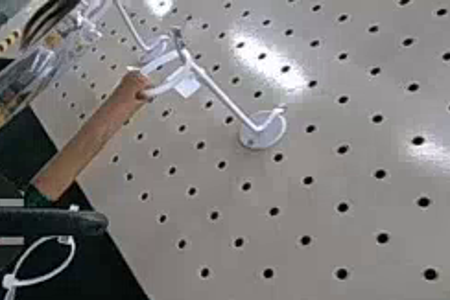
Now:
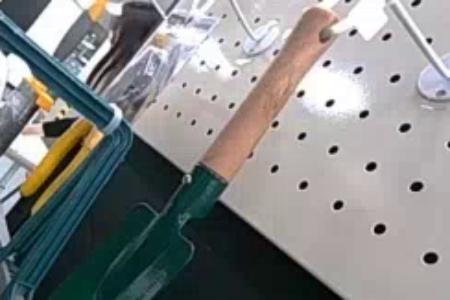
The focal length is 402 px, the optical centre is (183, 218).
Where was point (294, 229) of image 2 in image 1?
[129, 232]
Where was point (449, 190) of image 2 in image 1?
[232, 223]
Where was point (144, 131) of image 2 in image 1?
[41, 113]
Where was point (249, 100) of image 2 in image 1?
[82, 131]
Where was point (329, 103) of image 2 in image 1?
[181, 128]
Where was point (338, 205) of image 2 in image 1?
[162, 218]
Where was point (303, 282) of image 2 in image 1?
[127, 276]
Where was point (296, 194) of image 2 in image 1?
[137, 202]
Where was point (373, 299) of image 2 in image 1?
[163, 298]
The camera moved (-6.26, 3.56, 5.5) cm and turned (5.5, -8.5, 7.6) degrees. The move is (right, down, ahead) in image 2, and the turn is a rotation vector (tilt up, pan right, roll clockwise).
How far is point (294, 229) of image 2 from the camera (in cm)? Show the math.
In image 1: (129, 232)
Lens distortion: small
With the camera's turn undone = (129, 232) rotated by (-5.5, 8.5, -7.6) degrees = (194, 274)
Shift in x = 194 − 294 = -100 px
Pixels from centre = 194 − 183 = 11 px
Depth = (focal length × move right − pixels from centre × move ahead) ÷ shift = (402 × (-6.26) − 11 × 5.5) ÷ (-100) = (-2516.52 − 60.5) ÷ (-100) = -2577.02 ÷ (-100) = 25.8 cm
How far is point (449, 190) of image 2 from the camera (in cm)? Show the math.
In image 1: (232, 223)
Lens distortion: small
With the camera's turn undone = (232, 223) rotated by (-5.5, 8.5, -7.6) degrees = (297, 252)
Shift in x = 297 − 449 = -152 px
Pixels from centre = 297 − 183 = 114 px
Depth = (focal length × move right − pixels from centre × move ahead) ÷ shift = (402 × (-6.26) − 114 × 5.5) ÷ (-152) = (-2516.52 − 627) ÷ (-152) = -3143.52 ÷ (-152) = 20.7 cm
